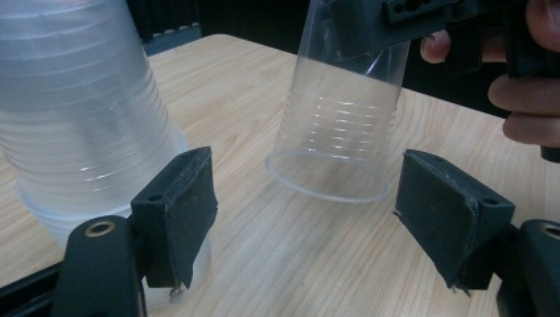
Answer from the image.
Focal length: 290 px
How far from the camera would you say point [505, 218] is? 0.067 m
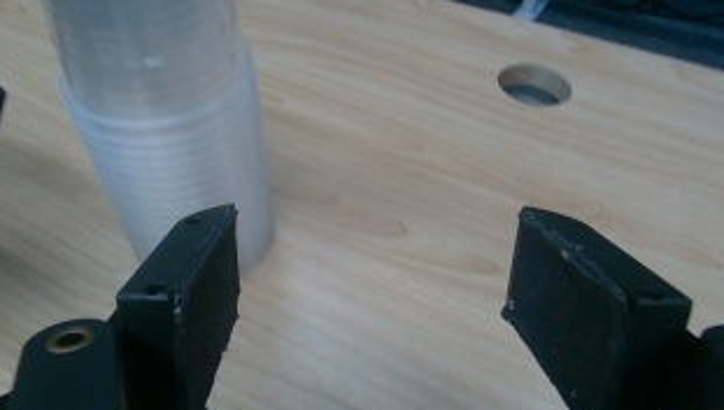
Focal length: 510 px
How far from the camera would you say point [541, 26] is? 0.417 m
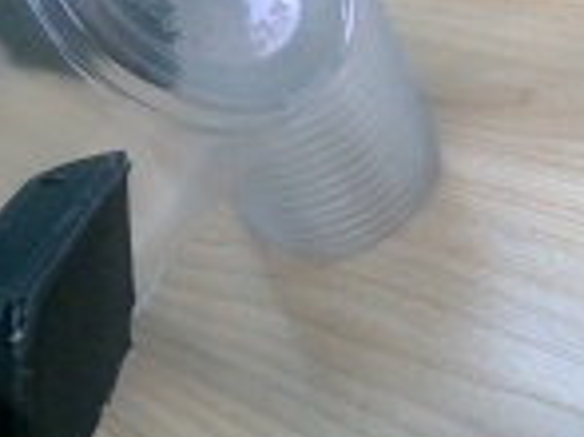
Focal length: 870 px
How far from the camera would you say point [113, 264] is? 0.095 m
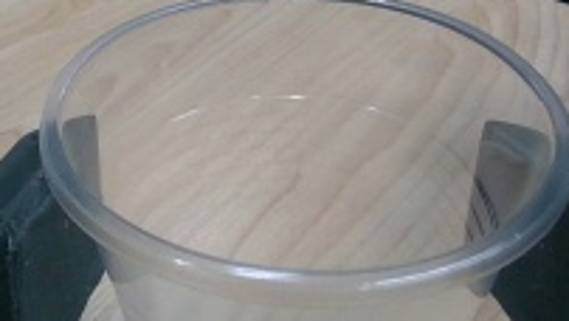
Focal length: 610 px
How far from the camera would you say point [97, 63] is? 0.092 m
